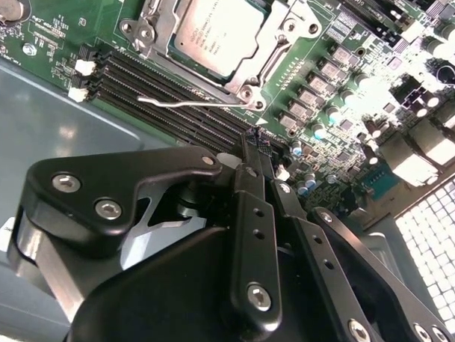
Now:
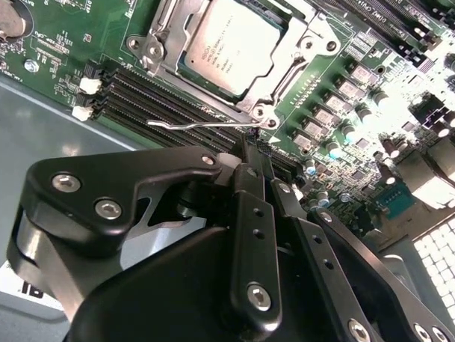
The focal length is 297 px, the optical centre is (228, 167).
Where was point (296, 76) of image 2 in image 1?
[281, 58]
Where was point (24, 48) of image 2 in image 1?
[22, 32]
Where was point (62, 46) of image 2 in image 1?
[58, 29]
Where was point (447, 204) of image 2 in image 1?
[426, 182]
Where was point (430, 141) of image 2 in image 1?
[411, 122]
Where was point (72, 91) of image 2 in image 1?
[68, 74]
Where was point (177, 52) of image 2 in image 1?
[167, 35]
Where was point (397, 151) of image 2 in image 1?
[379, 131]
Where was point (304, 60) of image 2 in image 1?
[287, 42]
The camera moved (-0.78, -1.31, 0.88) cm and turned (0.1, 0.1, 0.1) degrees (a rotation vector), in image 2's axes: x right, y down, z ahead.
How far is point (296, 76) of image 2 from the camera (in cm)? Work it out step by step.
Same point in image 1: (281, 58)
Lens distortion: small
Without the rotation = (281, 58) rotated by (-0.1, -0.1, -0.1) degrees = (280, 59)
Parallax in y = 59 - 76 = -17 px
Pixels from centre = 59 - 167 = -108 px
Depth = (focal length * move down - pixels from centre * move ahead) / parallax = (297 * (-1.31) - (-108) * 0.88) / (-17) = (-389.07 - (-95.04)) / (-17) = -294.03 / (-17) = 17.3 cm
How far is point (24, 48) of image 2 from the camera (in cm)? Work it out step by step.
Same point in image 1: (22, 32)
Lens distortion: small
Without the rotation = (22, 32) rotated by (-0.1, -0.1, -0.1) degrees = (21, 33)
Parallax in y = 33 - 48 = -15 px
Pixels from centre = 33 - 167 = -134 px
Depth = (focal length * move down - pixels from centre * move ahead) / parallax = (297 * (-1.31) - (-134) * 0.88) / (-15) = (-389.07 - (-117.92)) / (-15) = -271.15 / (-15) = 18.1 cm
